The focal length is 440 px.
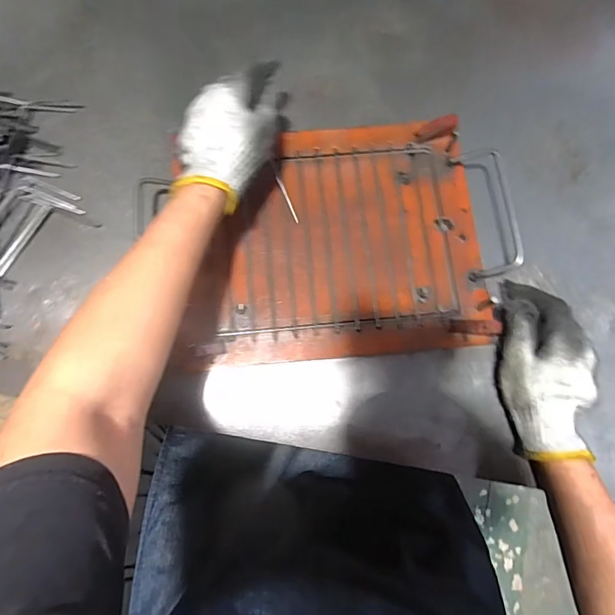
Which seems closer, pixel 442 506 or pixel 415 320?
pixel 415 320

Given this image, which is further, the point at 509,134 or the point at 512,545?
the point at 512,545

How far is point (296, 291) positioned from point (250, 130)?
0.154 meters

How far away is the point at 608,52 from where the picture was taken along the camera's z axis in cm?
54.4

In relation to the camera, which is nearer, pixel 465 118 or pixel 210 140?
pixel 210 140

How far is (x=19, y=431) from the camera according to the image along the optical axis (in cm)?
21.8

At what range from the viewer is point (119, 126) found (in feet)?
1.562

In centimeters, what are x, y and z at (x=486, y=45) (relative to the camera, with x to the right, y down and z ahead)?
(21.8, -32.0, 53.0)

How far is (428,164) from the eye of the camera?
0.465 meters

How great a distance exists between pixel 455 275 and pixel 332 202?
146 millimetres

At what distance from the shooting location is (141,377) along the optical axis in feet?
0.914

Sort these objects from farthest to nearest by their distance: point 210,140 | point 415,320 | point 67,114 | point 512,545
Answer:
point 512,545, point 67,114, point 415,320, point 210,140

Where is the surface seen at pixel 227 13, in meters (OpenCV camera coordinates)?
(-0.093, -0.342, 0.499)

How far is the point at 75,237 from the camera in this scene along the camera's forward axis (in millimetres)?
446

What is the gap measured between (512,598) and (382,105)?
1.096m

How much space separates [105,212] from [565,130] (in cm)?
52.3

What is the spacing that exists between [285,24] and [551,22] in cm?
33.9

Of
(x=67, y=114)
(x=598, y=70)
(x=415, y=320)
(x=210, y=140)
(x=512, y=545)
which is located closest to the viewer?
(x=210, y=140)

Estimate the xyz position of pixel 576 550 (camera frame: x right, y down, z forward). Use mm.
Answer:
(215, 194, 355)

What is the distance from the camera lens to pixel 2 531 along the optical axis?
17.7cm

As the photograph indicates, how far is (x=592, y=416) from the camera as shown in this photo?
1.406ft

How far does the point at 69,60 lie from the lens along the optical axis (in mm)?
498

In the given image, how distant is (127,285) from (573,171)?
0.476 metres
